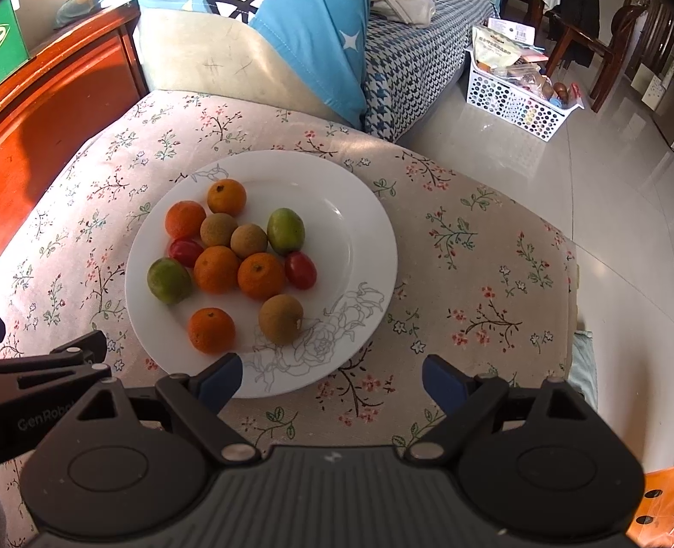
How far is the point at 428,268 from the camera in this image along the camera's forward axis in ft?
0.76

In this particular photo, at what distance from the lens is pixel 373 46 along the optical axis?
348mm

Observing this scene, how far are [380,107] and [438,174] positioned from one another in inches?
5.77

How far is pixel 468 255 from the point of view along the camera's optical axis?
0.24 meters

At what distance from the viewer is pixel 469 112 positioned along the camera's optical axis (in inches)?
37.89

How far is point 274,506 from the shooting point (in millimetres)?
41

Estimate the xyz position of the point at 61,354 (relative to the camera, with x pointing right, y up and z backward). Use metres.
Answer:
(-0.117, -0.033, -0.095)

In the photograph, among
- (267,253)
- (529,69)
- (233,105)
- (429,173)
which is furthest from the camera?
(529,69)

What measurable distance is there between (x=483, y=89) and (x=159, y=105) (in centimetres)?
100.4

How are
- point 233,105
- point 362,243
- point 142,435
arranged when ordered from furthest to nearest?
1. point 233,105
2. point 362,243
3. point 142,435

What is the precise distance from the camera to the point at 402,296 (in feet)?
0.72

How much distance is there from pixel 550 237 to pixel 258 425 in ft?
0.95

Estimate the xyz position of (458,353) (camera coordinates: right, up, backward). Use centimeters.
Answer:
(8.3, -5.4, -20.2)

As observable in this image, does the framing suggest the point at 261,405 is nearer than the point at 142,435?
No

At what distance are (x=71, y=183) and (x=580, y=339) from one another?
85.7 cm

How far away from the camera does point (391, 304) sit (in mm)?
217

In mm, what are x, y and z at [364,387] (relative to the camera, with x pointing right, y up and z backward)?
(17, -71, -191)

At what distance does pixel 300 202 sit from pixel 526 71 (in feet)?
3.38

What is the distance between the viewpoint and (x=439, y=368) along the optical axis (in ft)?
0.37

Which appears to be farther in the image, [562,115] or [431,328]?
[562,115]

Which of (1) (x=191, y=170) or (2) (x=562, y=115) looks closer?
(1) (x=191, y=170)

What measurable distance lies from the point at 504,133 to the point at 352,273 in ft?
3.38

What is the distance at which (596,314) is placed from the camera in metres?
0.57
